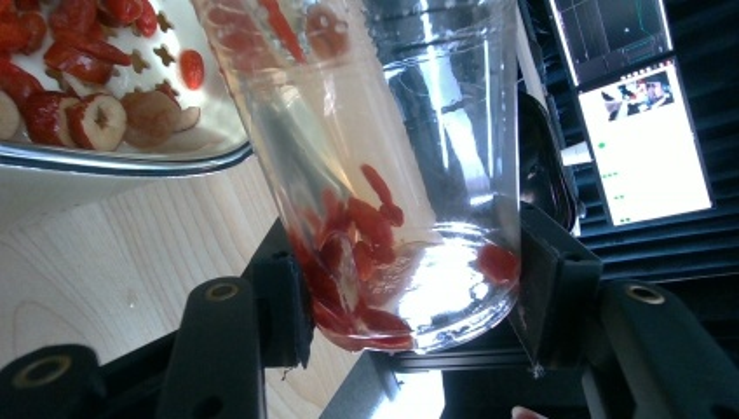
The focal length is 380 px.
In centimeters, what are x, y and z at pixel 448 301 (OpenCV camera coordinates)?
(1.7, 1.9, 7.8)

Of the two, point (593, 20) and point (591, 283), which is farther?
point (593, 20)

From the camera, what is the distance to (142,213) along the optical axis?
208mm

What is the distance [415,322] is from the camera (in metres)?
0.078

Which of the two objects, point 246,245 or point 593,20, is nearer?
point 246,245

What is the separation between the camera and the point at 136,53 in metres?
0.115

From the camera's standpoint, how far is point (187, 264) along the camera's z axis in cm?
22.2

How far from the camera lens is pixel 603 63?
1.931m

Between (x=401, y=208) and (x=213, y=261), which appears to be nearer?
(x=401, y=208)

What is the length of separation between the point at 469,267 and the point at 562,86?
2189mm

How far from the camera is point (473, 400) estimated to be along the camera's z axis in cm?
132.8

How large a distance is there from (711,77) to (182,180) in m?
2.681

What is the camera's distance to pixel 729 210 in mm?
1898

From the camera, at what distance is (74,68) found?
94 mm

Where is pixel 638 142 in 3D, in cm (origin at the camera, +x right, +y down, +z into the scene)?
(142.2, -35.2, 198.1)

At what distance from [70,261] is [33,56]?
11.9 cm

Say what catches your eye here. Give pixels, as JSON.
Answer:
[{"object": "clear plastic cup", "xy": [384, 164]}]

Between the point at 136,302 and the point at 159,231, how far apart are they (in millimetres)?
41
